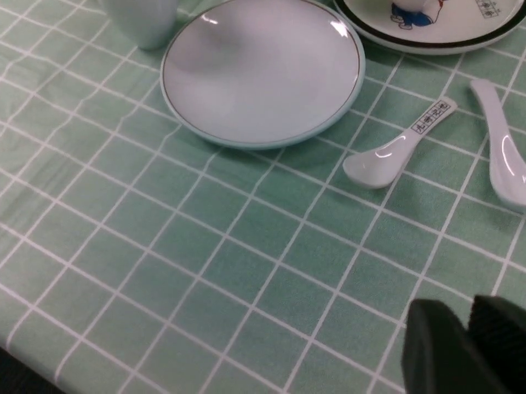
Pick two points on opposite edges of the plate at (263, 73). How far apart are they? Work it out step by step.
Actual size: about 18.1 cm
Edges: (161, 74), (364, 74)
Size in the image = 364 - 161 = 203 px
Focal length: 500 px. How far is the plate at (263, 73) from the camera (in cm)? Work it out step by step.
Distance from the camera = focal length * actual size / size in the image = 500 * 18.1 / 203 = 44.6 cm
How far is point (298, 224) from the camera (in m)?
0.389
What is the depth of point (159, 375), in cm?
34.2
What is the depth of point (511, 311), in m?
0.099
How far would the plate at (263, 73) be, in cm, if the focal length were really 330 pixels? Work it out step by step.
Distance from the camera = focal length * actual size / size in the image = 330 * 18.1 / 203 = 29.4 cm
